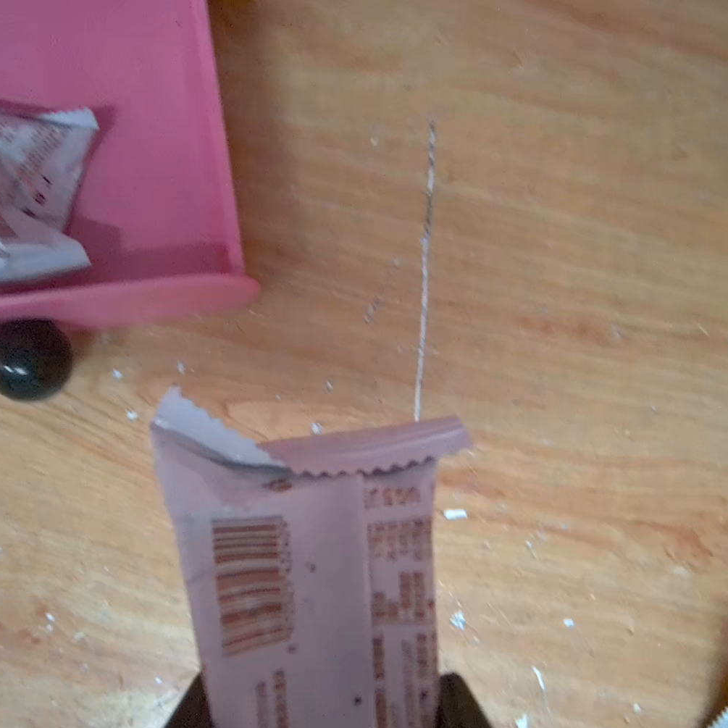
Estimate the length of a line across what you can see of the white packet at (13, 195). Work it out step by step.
Physical size ≈ 6.3 cm
Endpoints: (8, 282), (19, 114)
Apparent size = √((19 - 8)² + (282 - 114)²) = 168 px
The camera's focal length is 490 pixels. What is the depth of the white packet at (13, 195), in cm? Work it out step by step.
Distance = focal length · physical size / apparent size = 490 · 6.3 / 168 = 18.4 cm
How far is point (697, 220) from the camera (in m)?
0.237
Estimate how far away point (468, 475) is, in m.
0.220
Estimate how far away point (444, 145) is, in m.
0.229
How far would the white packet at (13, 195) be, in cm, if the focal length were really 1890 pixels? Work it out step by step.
Distance = focal length · physical size / apparent size = 1890 · 6.3 / 168 = 70.9 cm
